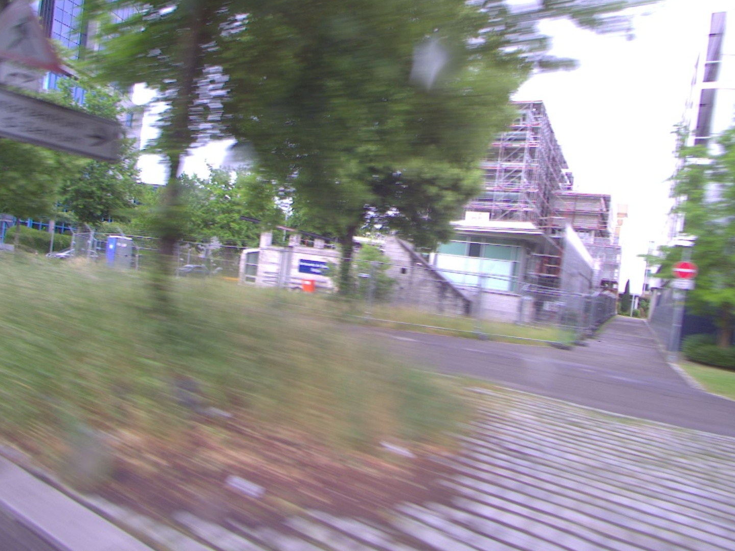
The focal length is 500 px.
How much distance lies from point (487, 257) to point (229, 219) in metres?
24.5

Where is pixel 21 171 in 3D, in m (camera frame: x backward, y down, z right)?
(-11.63, -2.25, -7.80)

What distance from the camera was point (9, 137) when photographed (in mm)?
5566

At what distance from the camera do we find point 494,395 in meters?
6.93

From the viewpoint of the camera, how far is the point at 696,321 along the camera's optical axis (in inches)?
901

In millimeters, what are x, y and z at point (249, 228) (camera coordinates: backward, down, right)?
(-44708, -3948, -10374)

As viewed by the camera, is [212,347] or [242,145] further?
[242,145]

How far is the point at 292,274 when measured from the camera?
104 feet

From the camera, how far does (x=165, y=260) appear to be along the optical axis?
5221 millimetres

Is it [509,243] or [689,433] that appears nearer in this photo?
[689,433]

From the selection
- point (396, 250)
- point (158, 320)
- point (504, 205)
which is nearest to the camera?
point (158, 320)

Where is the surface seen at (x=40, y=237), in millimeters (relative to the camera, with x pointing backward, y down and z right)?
(-48410, -3410, -30816)

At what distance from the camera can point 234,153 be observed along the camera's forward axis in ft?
21.8

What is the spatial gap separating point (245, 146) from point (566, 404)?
18.5ft

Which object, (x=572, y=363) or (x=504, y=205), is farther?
(x=504, y=205)

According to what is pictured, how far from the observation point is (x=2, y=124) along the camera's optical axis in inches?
218

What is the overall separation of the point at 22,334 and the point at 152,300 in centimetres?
101

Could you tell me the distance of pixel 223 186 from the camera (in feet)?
149

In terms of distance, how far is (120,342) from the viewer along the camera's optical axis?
14.4ft

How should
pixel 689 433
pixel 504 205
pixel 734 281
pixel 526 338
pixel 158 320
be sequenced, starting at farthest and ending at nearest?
pixel 504 205, pixel 734 281, pixel 526 338, pixel 689 433, pixel 158 320

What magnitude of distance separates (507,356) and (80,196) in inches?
1241

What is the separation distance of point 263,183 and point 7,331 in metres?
14.3

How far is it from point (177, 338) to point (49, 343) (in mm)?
1013
